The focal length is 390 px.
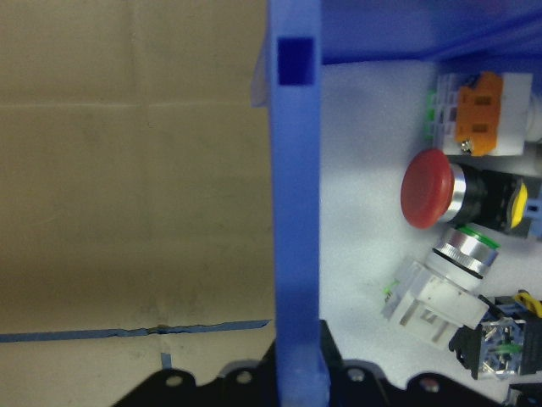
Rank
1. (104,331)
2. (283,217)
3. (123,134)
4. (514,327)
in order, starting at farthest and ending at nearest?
(104,331)
(123,134)
(514,327)
(283,217)

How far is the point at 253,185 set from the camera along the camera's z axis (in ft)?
1.27

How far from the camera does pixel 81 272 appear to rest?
39.3cm

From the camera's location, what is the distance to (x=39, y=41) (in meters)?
0.34

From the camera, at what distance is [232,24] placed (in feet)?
1.15

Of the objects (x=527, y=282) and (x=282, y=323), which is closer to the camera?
(x=282, y=323)

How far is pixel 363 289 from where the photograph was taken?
0.35m

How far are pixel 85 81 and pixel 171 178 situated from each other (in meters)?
0.11

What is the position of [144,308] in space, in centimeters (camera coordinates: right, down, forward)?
(-13.6, 11.0, 40.9)

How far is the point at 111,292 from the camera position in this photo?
1.318 feet

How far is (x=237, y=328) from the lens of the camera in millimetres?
425

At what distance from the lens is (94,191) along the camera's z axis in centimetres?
37.5

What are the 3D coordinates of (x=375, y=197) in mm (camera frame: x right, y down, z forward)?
(86, -4, 332)

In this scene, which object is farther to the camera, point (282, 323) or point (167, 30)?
point (167, 30)

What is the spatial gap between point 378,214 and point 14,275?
0.36m

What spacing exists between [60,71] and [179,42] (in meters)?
0.11

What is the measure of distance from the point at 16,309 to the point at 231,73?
0.32 m

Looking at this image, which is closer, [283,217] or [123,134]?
[283,217]

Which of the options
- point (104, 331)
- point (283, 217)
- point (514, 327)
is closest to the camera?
point (283, 217)

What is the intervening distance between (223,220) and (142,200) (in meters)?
0.08

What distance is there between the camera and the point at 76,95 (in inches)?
13.86

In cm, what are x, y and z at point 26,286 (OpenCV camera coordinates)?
(-24.9, 8.4, 39.2)

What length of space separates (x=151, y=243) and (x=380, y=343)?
0.24 m
